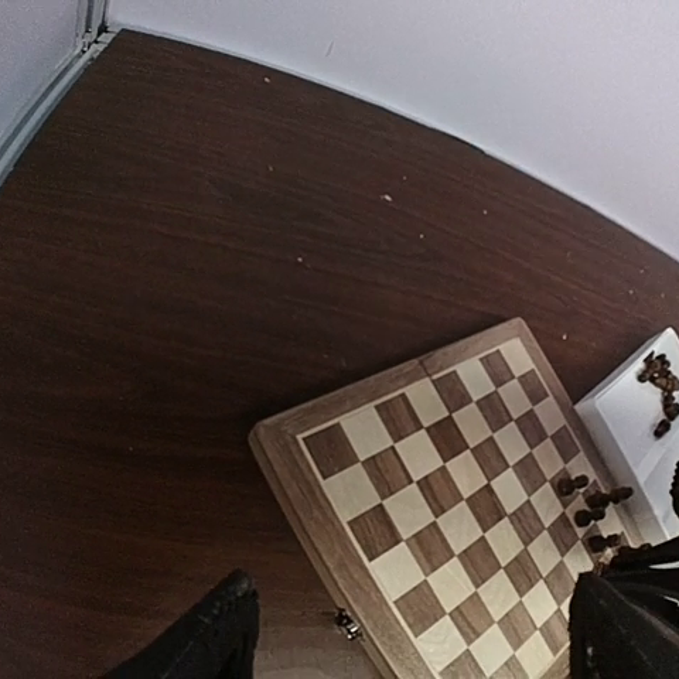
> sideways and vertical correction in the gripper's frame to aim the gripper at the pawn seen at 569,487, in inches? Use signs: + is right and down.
[5.2, 7.0]
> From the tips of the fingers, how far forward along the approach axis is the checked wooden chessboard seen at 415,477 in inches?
7.9
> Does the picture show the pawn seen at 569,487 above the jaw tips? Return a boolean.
True
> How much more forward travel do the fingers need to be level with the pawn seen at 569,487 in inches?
9.5
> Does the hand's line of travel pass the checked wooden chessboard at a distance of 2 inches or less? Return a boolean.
False
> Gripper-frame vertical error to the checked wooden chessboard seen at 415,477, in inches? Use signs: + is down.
5.0
